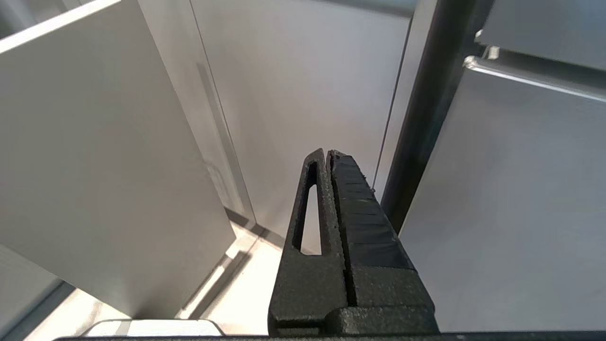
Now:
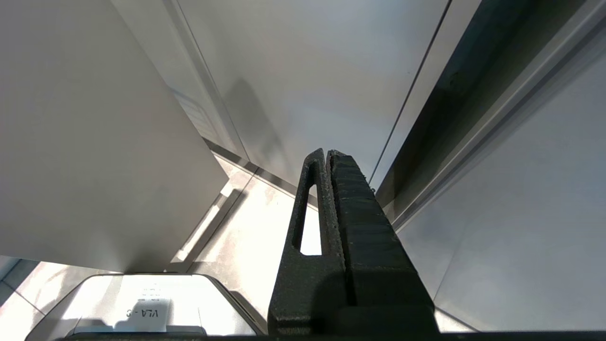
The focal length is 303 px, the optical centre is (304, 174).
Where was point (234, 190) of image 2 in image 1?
[239, 252]
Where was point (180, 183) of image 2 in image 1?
[195, 235]
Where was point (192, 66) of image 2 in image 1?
[218, 134]
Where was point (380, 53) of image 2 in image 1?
[360, 117]
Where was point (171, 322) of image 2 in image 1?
out of view
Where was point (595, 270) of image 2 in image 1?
[542, 281]
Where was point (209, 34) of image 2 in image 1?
[236, 109]
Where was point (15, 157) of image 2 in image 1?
[85, 188]
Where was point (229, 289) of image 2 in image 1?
out of view
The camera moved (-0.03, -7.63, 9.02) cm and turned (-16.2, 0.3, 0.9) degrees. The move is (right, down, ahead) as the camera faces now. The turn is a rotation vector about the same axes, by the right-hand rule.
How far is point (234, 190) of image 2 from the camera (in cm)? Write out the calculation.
Match in image 1: (239, 252)
Lens distortion: small
With the camera's turn undone = (239, 252) rotated by (16.2, -0.3, -0.9) degrees = (240, 166)
Shift in y = 166 - 190 = -24 px
Pixels from centre = 166 - 174 = -8 px
Depth = (focal length * move down - pixels from centre * move ahead) / shift = (303 * (-7.63) - (-8) * 9.02) / (-24) = (-2311.89 - (-72.16)) / (-24) = -2239.73 / (-24) = 93.3 cm
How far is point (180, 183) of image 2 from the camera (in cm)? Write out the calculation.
Match in image 1: (195, 235)
Lens distortion: small
With the camera's turn undone = (195, 235) rotated by (16.2, -0.3, -0.9) degrees = (195, 150)
Shift in y = 150 - 183 = -33 px
Pixels from centre = 150 - 174 = -24 px
Depth = (focal length * move down - pixels from centre * move ahead) / shift = (303 * (-7.63) - (-24) * 9.02) / (-33) = (-2311.89 - (-216.48)) / (-33) = -2095.41 / (-33) = 63.5 cm
